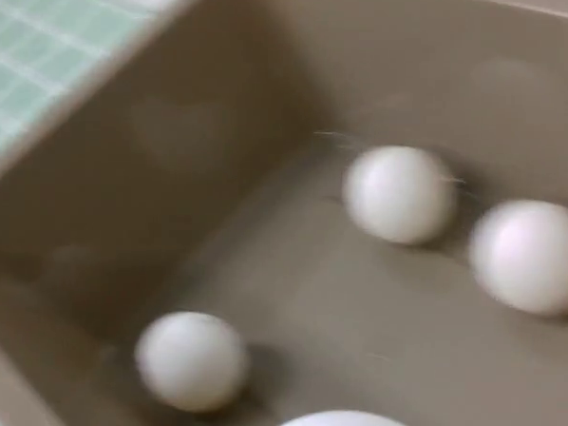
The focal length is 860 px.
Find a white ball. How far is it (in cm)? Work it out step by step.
Pixel: (190, 354)
Opposite edges: (136, 347), (246, 375)
Apparent span = √((246 − 136)² + (375 − 347)²) = 114 px
Physical span ≈ 4.6 cm
Distance from the camera = focal length × physical span / apparent span = 860 × 4.6 / 114 = 34.7 cm
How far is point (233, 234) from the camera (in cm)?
40.1
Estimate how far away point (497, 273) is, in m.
0.304
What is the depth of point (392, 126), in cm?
38.4
